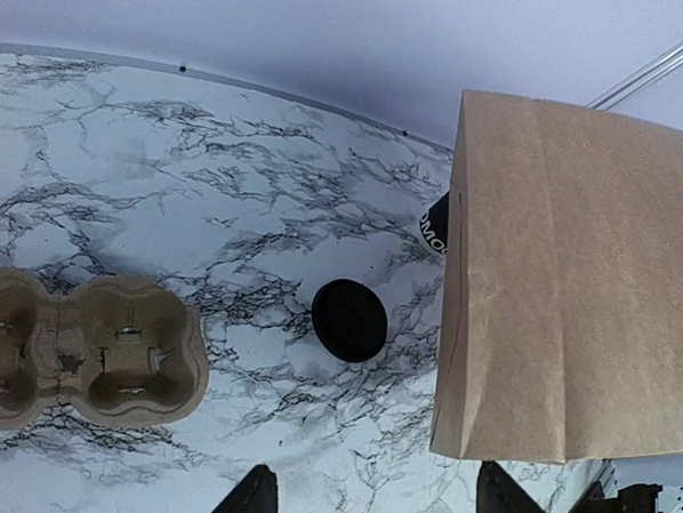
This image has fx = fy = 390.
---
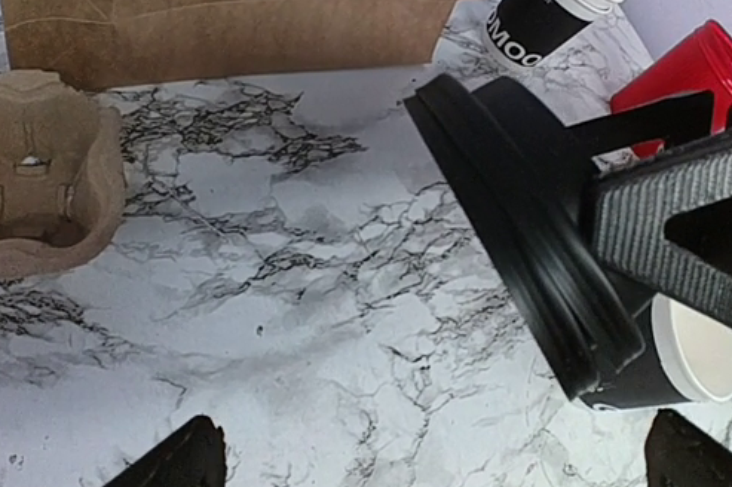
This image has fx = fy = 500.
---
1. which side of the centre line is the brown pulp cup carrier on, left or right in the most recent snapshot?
left
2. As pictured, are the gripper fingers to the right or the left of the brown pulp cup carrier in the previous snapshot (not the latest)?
right
